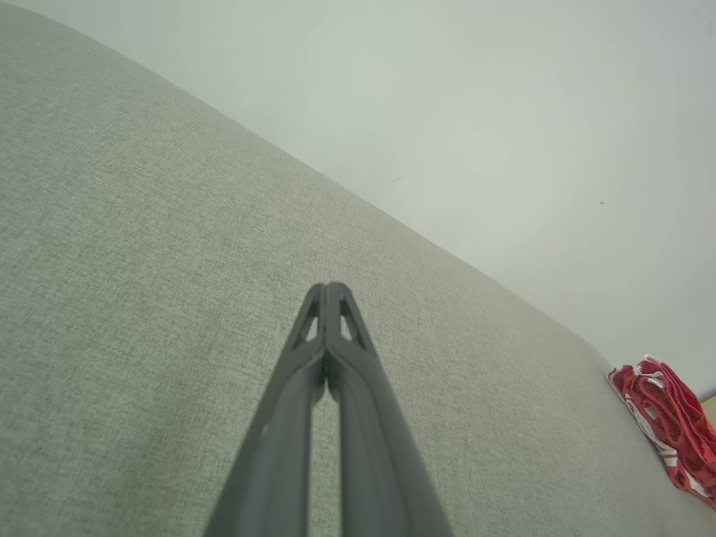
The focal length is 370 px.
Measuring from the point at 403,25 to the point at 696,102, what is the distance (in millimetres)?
523

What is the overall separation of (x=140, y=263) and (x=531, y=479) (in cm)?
28.5

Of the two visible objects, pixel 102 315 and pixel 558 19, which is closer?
pixel 102 315

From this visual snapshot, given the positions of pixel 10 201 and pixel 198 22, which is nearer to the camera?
pixel 10 201

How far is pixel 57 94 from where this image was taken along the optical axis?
22.3 cm

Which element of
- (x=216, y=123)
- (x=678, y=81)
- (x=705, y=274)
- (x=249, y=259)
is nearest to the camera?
(x=249, y=259)

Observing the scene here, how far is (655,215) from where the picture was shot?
30.01 inches

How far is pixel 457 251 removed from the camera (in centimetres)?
78.5

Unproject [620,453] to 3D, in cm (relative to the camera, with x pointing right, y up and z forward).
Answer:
(25.9, -18.3, 37.9)

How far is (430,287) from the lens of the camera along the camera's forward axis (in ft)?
1.154

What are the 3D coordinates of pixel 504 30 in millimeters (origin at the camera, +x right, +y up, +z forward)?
(223, 363, 555)

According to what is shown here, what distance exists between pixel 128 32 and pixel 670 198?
3.325 feet

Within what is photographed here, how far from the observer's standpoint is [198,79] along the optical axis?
555mm

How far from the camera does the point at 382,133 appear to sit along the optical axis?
2.073 feet

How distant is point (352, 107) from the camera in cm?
60.2

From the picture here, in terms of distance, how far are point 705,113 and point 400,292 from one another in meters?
0.722

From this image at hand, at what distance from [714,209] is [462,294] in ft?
2.362

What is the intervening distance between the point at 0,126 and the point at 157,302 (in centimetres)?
14.2

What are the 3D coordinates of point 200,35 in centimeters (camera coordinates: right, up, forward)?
(-24.2, 36.1, 52.0)

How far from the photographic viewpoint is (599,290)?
2.863 ft

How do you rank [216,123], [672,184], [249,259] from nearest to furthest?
[249,259] < [216,123] < [672,184]

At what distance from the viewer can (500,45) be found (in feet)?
1.859

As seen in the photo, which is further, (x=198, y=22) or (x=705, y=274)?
(x=705, y=274)
